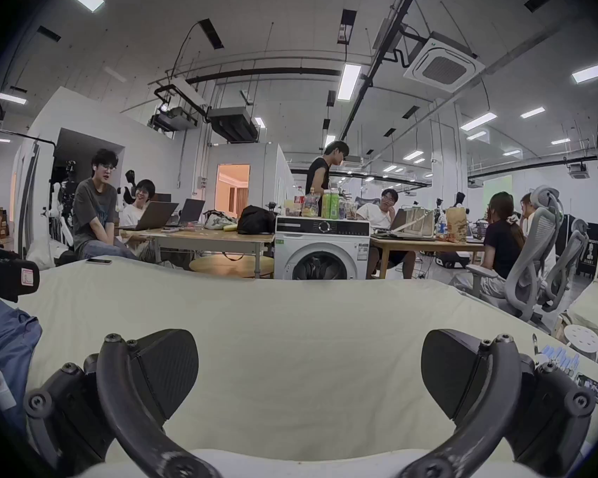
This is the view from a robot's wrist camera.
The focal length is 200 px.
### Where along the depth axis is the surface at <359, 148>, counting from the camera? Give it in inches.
Estimated at 314.4 in.

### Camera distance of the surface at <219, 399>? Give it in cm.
Looks like 23.3 cm.

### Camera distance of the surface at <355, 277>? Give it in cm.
About 122.8 cm.

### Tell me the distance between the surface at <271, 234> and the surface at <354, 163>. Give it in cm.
About 783.0 cm, straight-line.

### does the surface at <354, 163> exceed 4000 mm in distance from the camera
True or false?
True

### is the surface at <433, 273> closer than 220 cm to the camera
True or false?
False

